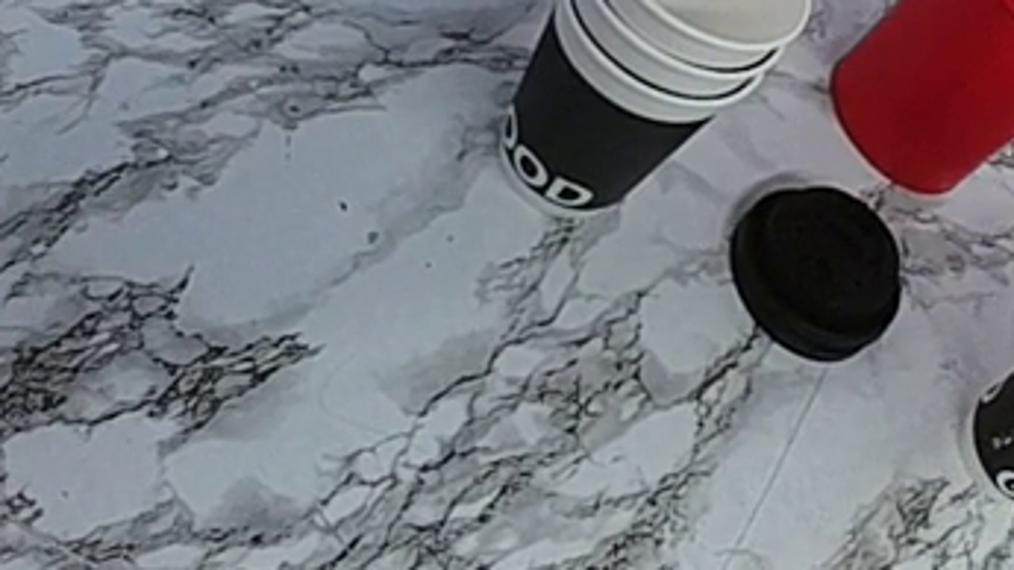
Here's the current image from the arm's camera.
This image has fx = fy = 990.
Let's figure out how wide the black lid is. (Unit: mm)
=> 86 millimeters.
